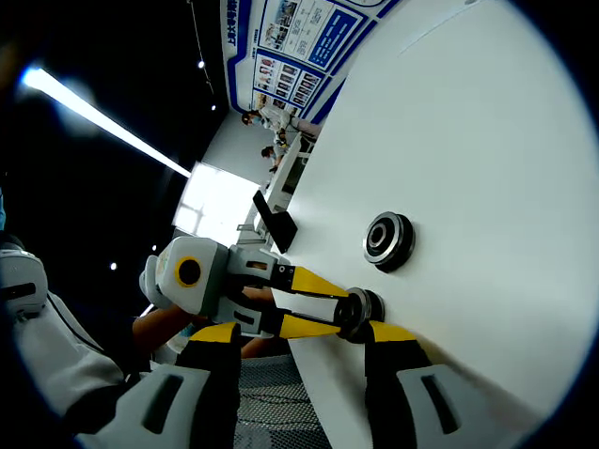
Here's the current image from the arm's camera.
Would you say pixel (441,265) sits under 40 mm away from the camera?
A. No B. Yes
A
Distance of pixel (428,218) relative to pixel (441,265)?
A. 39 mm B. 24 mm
A
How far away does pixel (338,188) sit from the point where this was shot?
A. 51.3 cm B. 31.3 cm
B
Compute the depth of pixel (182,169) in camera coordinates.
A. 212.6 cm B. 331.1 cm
B
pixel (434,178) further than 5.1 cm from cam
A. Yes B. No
A
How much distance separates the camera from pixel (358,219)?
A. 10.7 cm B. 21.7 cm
B
